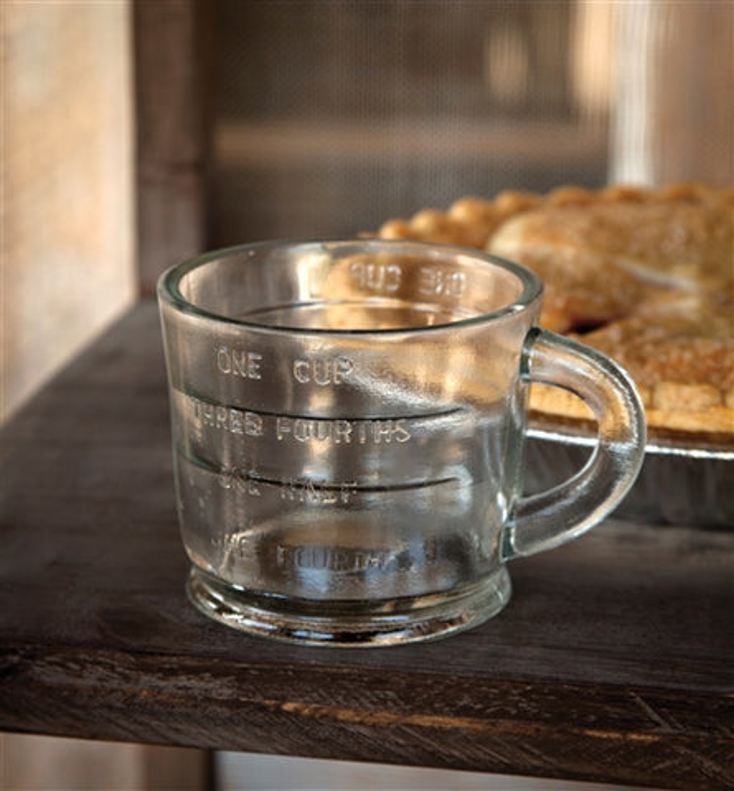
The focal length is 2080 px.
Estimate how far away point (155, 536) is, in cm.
56.8
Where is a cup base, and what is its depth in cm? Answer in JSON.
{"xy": [348, 613], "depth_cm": 50.2}
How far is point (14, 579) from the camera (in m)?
0.537
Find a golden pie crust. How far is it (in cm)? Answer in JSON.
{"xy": [622, 287], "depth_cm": 67.6}
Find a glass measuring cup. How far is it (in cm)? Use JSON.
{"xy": [370, 434], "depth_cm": 48.8}
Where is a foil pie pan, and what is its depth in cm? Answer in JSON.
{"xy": [658, 480], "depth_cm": 56.3}
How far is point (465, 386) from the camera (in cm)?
49.1
